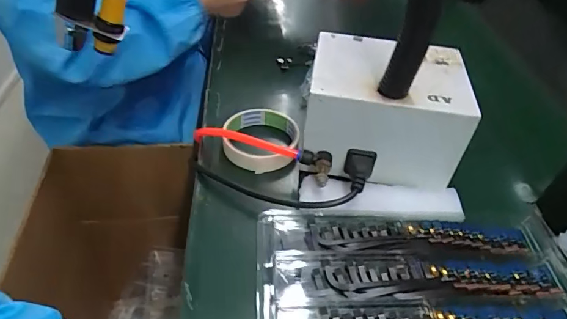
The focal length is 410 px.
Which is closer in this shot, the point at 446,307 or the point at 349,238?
the point at 446,307

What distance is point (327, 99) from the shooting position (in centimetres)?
36.5

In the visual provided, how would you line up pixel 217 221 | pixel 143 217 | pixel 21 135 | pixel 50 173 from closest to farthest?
pixel 217 221
pixel 50 173
pixel 143 217
pixel 21 135

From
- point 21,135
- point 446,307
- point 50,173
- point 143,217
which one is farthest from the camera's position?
point 21,135

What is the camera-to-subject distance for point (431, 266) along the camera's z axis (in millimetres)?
346

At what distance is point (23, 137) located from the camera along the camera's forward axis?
1261 millimetres

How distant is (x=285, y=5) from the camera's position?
0.769 meters

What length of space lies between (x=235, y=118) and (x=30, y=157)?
110.8 cm

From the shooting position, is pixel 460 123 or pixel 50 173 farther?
pixel 50 173

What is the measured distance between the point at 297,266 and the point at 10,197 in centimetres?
136.8

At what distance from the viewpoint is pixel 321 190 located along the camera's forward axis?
0.420 m

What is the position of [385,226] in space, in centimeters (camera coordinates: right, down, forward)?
(9.3, 6.1, 37.3)

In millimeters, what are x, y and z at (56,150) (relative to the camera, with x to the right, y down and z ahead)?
(-393, -16, 704)

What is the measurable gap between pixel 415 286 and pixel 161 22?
0.454m

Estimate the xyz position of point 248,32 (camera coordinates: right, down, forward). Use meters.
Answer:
(-0.060, -0.219, 0.700)

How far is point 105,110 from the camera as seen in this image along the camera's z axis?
0.700 m

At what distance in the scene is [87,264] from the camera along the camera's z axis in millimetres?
871

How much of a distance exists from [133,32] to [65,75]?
9.8 cm

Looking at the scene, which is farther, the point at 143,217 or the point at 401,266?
the point at 143,217

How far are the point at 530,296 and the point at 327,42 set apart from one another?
0.298 metres

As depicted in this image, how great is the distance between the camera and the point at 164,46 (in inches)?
21.16

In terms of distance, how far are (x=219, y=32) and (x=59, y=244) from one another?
1.809ft

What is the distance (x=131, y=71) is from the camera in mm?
557
